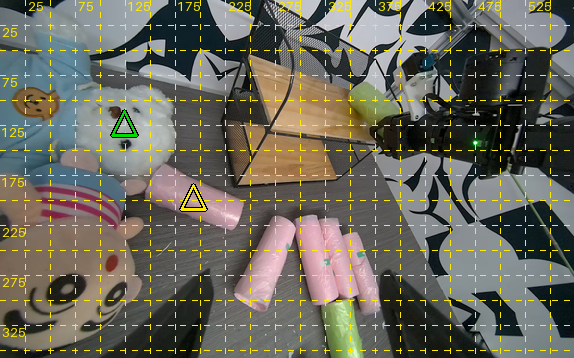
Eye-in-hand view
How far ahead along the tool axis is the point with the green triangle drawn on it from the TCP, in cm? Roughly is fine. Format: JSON {"answer_cm": 18}
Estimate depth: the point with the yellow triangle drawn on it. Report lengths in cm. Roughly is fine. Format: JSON {"answer_cm": 30}
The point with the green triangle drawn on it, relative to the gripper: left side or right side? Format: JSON {"answer": "left"}
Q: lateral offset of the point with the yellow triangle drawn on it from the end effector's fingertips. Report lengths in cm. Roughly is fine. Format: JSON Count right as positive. {"right_cm": -15}
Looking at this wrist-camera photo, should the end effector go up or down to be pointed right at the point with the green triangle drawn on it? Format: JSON {"answer": "up"}
